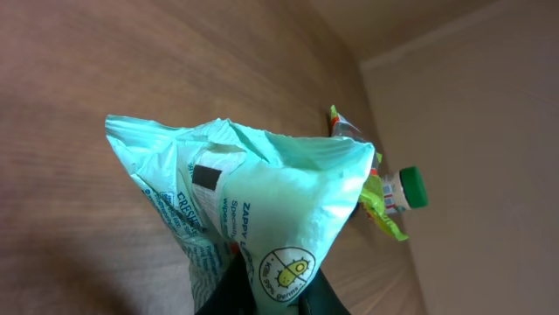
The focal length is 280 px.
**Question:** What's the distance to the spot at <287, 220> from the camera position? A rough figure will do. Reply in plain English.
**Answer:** The spot at <287, 220> is at a depth of 6 cm.

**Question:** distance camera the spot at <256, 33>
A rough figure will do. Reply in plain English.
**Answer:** Measured from the camera, the spot at <256, 33> is 31 cm away.

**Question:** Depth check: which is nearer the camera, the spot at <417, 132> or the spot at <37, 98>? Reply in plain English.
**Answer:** Measured from the camera, the closer of the spot at <417, 132> and the spot at <37, 98> is the spot at <37, 98>.

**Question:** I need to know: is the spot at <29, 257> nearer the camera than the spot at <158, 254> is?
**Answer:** Yes.

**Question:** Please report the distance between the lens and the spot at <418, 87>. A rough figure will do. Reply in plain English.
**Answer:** The depth of the spot at <418, 87> is 65 cm.

